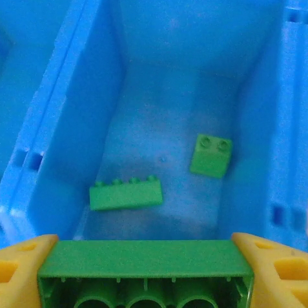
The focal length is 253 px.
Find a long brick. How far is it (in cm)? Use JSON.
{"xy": [145, 266], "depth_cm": 7.1}
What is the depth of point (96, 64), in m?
0.203
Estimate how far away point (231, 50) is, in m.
0.235
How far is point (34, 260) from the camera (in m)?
0.073
